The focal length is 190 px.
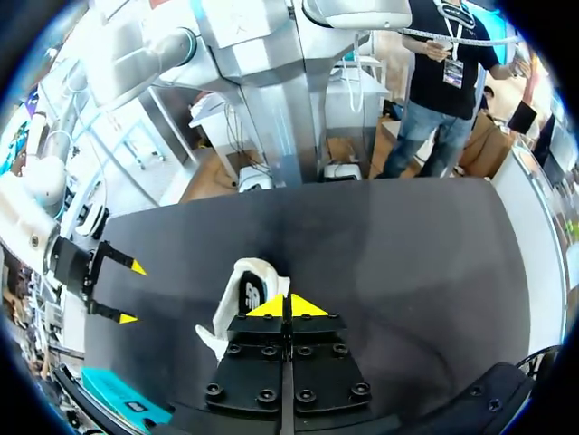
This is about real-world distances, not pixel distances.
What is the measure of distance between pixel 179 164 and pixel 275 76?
1928 millimetres

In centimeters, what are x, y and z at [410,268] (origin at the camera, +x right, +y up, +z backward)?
(25.6, -9.8, -33.3)

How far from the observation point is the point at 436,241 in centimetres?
34.5

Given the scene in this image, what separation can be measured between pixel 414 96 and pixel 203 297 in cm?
108.8

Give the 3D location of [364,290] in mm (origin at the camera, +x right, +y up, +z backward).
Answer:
(148, -133, -335)

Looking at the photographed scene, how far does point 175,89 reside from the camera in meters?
1.32

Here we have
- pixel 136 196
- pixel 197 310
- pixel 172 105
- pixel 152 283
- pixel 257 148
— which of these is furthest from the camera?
pixel 136 196

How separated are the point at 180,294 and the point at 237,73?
573 millimetres

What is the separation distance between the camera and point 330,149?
1681 mm

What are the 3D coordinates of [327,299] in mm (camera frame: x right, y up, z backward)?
(77, -148, -341)

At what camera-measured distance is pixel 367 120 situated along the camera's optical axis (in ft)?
3.20

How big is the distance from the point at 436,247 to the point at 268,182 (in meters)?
0.95

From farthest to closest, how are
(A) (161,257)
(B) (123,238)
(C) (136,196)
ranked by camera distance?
1. (C) (136,196)
2. (B) (123,238)
3. (A) (161,257)

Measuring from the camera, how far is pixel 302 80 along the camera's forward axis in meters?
0.50

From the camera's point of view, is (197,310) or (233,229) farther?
(233,229)

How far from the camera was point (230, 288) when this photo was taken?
11.86 inches

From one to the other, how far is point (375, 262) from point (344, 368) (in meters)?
0.34

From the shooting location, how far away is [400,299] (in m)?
0.31

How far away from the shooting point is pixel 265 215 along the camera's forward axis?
1.541 ft

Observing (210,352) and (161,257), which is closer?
(210,352)

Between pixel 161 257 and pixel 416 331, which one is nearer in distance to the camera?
pixel 416 331

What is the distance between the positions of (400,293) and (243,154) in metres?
1.24

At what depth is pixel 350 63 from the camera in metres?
1.01
